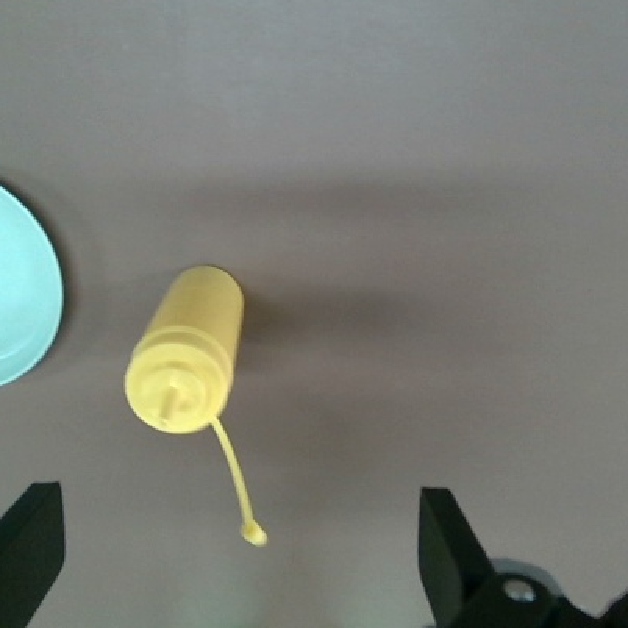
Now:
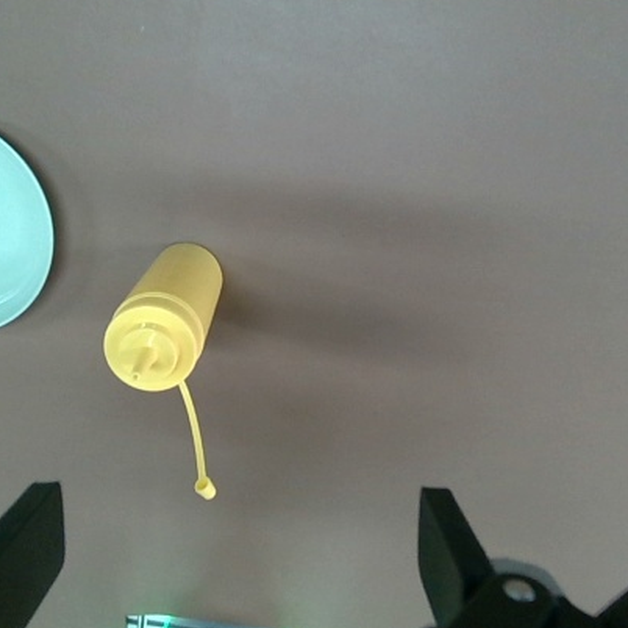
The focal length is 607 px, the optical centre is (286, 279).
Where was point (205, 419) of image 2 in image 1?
[242, 446]
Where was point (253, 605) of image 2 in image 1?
out of view
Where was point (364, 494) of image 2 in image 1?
[419, 504]
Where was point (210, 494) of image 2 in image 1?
[259, 540]
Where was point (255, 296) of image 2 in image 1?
[279, 311]
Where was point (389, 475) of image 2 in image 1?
[443, 482]
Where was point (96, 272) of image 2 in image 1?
[109, 308]
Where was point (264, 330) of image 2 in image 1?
[293, 346]
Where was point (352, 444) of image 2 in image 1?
[400, 454]
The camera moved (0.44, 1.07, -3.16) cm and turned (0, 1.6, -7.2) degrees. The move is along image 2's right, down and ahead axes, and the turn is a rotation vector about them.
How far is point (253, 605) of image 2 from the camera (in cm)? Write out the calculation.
In image 1: out of view, so can't triangulate
Depth by eye ~ 66.7 cm
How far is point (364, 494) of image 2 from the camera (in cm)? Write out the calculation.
In image 1: (419, 504)
Lens distortion: small
With the camera's turn undone = (419, 504) rotated by (0, -1.6, 7.2) degrees = (372, 517)
Disparity in y = 517 - 494 = 23 px
Pixels from centre = 517 - 279 = 238 px
Depth = (focal length * move down - pixels from centre * move ahead) / disparity = (607 * 1.07 - 238 * (-3.16)) / 23 = (649.49 - (-752.08)) / 23 = 1401.57 / 23 = 60.9 cm
